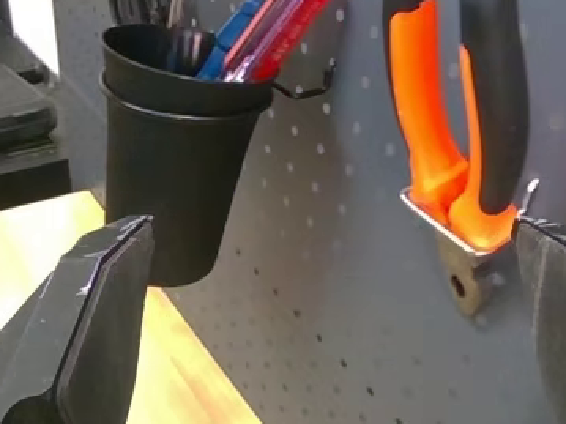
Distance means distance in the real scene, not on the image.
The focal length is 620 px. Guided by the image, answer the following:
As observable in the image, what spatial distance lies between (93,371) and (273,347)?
0.37 meters

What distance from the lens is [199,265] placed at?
33.0 cm

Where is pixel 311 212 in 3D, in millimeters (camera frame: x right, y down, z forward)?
(17, 0, 366)

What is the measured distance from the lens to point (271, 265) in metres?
0.42

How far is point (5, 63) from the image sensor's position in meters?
1.24

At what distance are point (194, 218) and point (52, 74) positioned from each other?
108.7cm

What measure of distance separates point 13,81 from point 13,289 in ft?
2.01

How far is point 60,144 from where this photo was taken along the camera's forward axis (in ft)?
3.43

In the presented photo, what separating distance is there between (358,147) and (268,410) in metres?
0.25

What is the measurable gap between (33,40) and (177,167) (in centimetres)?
119.6

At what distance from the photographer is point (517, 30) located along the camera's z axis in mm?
169

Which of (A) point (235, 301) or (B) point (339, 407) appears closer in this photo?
(B) point (339, 407)

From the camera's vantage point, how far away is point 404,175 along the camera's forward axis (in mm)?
294

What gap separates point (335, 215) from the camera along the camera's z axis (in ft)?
1.14

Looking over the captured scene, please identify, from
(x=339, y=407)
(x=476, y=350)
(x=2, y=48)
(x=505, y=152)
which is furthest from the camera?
(x=2, y=48)

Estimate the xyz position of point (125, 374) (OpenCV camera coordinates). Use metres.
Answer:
(-0.026, 0.027, 0.106)

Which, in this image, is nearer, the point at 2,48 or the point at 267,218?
the point at 267,218

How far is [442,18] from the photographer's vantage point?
0.25 metres

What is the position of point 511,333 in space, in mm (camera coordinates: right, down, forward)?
(97, 51, 265)

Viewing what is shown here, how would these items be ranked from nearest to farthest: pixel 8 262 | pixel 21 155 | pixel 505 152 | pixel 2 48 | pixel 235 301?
pixel 505 152 → pixel 235 301 → pixel 8 262 → pixel 21 155 → pixel 2 48

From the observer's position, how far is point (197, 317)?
21.92 inches

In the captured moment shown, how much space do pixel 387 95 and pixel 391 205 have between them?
54 mm
